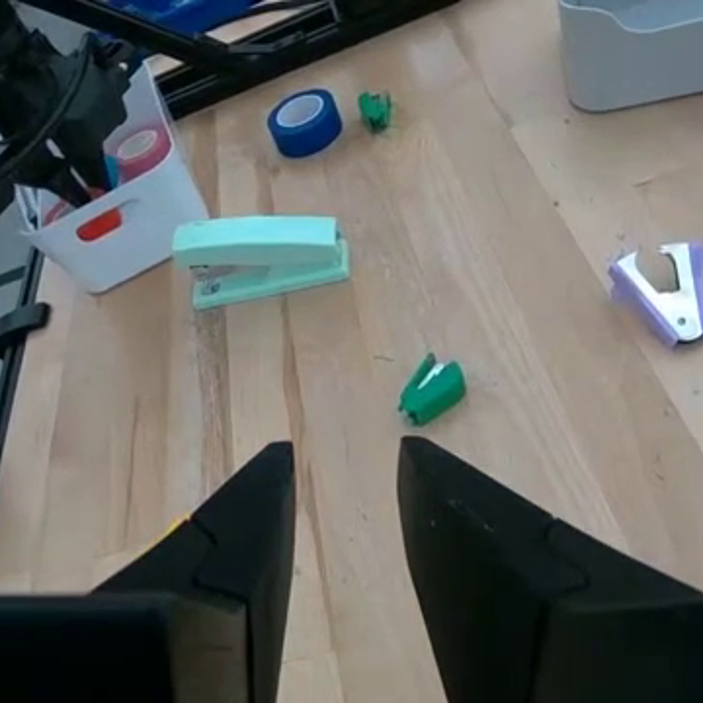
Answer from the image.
[request] If the robot clears objects from right to left in the image, which does it pick first, the mint stapler or the purple staple remover?
[reply] the purple staple remover
[request] If the photo is rotated 180 degrees, on which side of the purple staple remover does the mint stapler appear, right or left?
[reply] right
